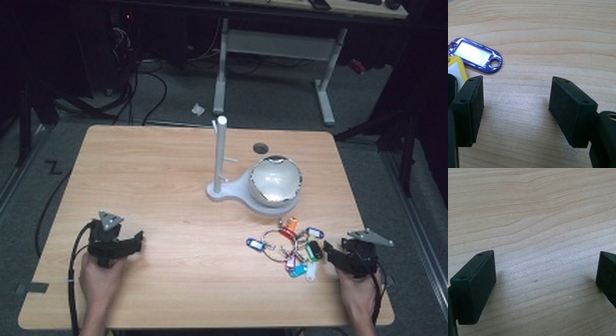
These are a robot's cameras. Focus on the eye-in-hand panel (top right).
1. Estimate how far from the lens the spot at pixel x=489, y=129 is. Round it.
~10 centimeters
2. From where this photo was taken, how far away is the spot at pixel x=457, y=11? Round it.
~15 centimeters
3. Find the depth of the blue tag at x=474, y=53. Round it.
~12 centimeters
4. Report the depth value at the spot at pixel x=520, y=35. Round it.
~14 centimeters
5. What is the distance between the camera and the spot at pixel x=593, y=155? Round it.
~7 centimeters
